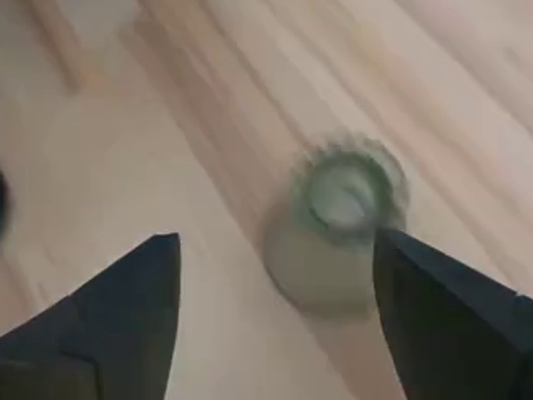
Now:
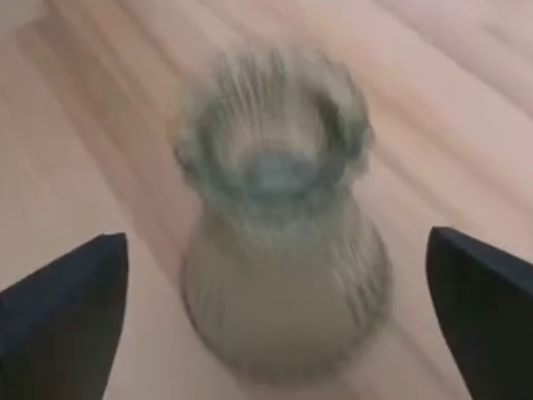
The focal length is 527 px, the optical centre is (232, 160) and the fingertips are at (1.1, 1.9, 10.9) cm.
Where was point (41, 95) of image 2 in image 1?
[145, 90]
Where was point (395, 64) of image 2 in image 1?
[427, 79]
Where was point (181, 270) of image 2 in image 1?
[261, 241]
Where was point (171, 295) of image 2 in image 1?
[253, 256]
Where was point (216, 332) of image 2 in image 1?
[285, 284]
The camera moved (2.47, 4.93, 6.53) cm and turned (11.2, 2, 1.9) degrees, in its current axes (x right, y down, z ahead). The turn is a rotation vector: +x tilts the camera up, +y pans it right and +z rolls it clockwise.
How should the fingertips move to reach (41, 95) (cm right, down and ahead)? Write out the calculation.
Same point in image 1: (145, 90)
Lens distortion: small
With the camera's turn undone = (145, 90) rotated by (-11.2, -2, -1.9) degrees = (126, 197)
Shift in y = 197 − 95 = 102 px
Pixels from centre = 197 − 160 = 37 px
Depth = (focal length × move down − pixels from centre × move ahead) ÷ shift = (527 × 4.93 − 37 × 6.53) ÷ 102 = (2598.11 − 241.61) ÷ 102 = 2356.5 ÷ 102 = 23.1 cm
Right of the camera = (x − centre x) × depth ÷ focal length = (41 − 232) × 23.1 ÷ 527 = -8.4 cm
Down from the camera = (y − centre y) × depth ÷ focal length = (95 − 160) × 23.1 ÷ 527 = -2.8 cm
Offset = (right, down, depth) − fingertips = (-8.4, -2.8, 23.1) − (1.1, 1.9, 10.9) = (-9.5, -4.7, 12.2) cm
Between the fingers? no
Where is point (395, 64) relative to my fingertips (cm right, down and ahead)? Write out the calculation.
Same point in image 1: (427, 79)
Lens distortion: small
With the camera's turn undone = (427, 79) rotated by (-11.2, -2, -1.9) degrees = (403, 177)
Shift in y = 177 − 64 = 113 px
Pixels from centre = 177 − 160 = 17 px
Depth = (focal length × move down − pixels from centre × move ahead) ÷ shift = (527 × 4.93 − 17 × 6.53) ÷ 113 = (2598.11 − 111.01) ÷ 113 = 2487.1 ÷ 113 = 22.0 cm
Right of the camera = (x − centre x) × depth ÷ focal length = (395 − 232) × 22.0 ÷ 527 = 6.8 cm
Down from the camera = (y − centre y) × depth ÷ focal length = (64 − 160) × 22.0 ÷ 527 = -4.0 cm
Offset = (right, down, depth) − fingertips = (6.8, -4.0, 22.0) − (1.1, 1.9, 10.9) = (5.7, -5.9, 11.1) cm
Between the fingers? no
